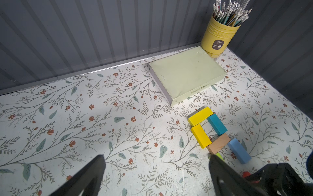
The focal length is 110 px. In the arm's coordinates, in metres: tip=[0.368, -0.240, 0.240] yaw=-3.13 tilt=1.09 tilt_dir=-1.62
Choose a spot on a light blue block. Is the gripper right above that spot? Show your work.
Light blue block: pixel (239, 150)
Where the gripper would land: (147, 173)
Offset right in the image ≈ 0.261 m
Offset up in the image ≈ 0.049 m
Image right, in the arm's axes = (cos(yaw), sin(yaw)) = (cos(-3.13), sin(-3.13)) = (-1.000, -0.012)
Image up, in the arm's axes = (-sin(yaw), cos(yaw)) = (0.012, -1.000)
Move = offset right × image right + offset up × image up = 0.261 × (-1.000, -0.012) + 0.049 × (0.012, -1.000) = (-0.260, -0.052) m
Target = tip + move = (0.368, -0.240) + (-0.260, -0.052) = (0.108, -0.292) m
Length of the move = √((-0.260)² + (-0.052)²) = 0.265 m
Lined up (within 0.02 m)? 0.265 ≥ 0.02, so no
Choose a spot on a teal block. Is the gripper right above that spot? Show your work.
Teal block: pixel (217, 124)
Where the gripper would land: (147, 173)
Offset right in the image ≈ 0.217 m
Offset up in the image ≈ 0.120 m
Image right, in the arm's axes = (cos(yaw), sin(yaw)) = (cos(-3.13), sin(-3.13)) = (-1.000, -0.012)
Image up, in the arm's axes = (-sin(yaw), cos(yaw)) = (0.012, -1.000)
Move = offset right × image right + offset up × image up = 0.217 × (-1.000, -0.012) + 0.120 × (0.012, -1.000) = (-0.216, -0.123) m
Target = tip + move = (0.368, -0.240) + (-0.216, -0.123) = (0.152, -0.363) m
Length of the move = √((-0.216)² + (-0.123)²) = 0.249 m
Lined up (within 0.02 m)? 0.249 ≥ 0.02, so no
